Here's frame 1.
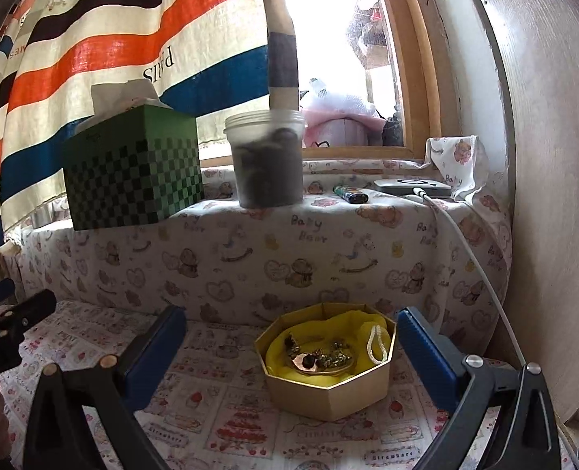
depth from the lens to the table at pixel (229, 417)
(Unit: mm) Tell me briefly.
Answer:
Approximately 158mm.
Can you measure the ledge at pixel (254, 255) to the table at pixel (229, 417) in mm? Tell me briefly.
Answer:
Close to 165mm.
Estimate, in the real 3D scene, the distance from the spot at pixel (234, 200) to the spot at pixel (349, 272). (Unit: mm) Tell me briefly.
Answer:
Roughly 174mm in a straight line.
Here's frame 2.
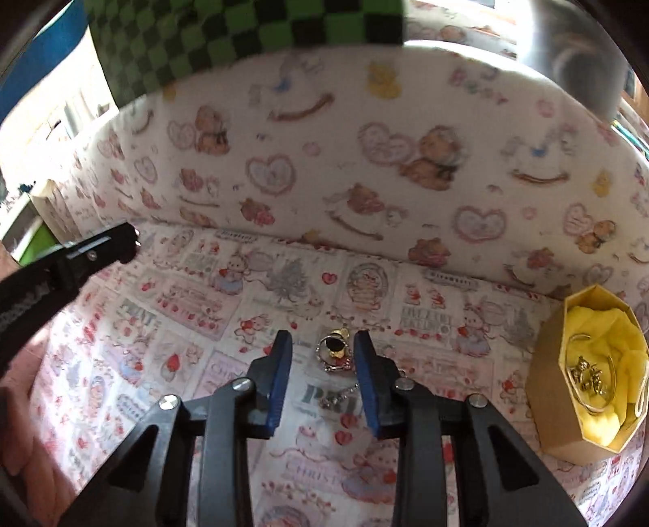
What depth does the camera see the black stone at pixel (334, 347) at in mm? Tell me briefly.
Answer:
About 140mm from the camera.
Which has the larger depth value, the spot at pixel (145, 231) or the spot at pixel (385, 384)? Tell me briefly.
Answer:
The spot at pixel (145, 231) is further away.
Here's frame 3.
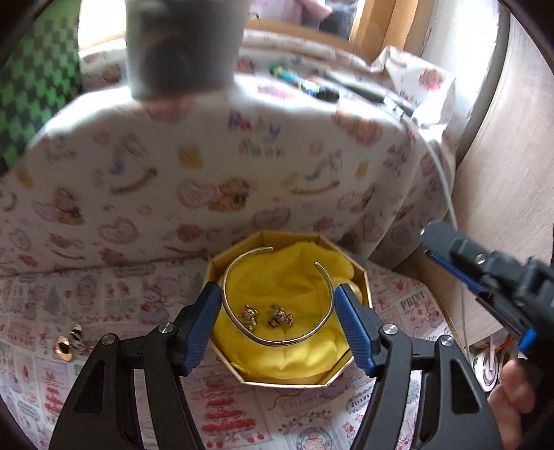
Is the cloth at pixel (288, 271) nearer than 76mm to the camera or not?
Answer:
no
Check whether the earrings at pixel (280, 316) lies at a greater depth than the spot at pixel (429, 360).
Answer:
yes
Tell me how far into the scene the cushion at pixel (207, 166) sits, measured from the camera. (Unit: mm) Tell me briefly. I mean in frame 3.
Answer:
It's roughly 120mm from the lens.
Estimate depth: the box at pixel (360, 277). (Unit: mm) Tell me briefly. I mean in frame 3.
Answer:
151mm from the camera.
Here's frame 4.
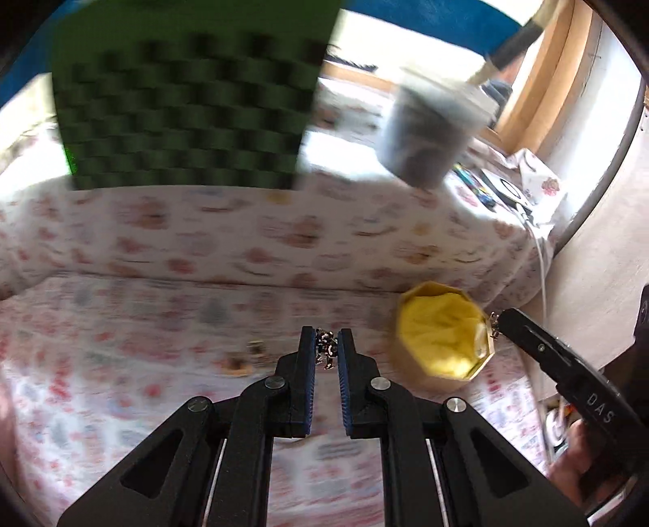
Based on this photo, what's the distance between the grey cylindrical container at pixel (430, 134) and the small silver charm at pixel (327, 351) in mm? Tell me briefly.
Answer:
Somewhere around 178mm.
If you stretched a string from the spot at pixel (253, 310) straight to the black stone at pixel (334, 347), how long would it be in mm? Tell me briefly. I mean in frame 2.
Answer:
I'd say 59mm.
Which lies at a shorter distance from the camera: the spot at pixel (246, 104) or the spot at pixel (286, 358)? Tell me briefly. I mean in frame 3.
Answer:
Going with the spot at pixel (246, 104).
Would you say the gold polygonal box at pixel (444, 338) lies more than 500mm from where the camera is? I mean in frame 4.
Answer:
no
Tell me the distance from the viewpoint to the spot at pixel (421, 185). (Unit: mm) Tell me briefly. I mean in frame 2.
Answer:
It's roughly 119mm from the lens.
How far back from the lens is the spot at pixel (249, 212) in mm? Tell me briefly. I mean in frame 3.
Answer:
Maybe 170mm.
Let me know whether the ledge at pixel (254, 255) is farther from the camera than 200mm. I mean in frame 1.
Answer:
yes
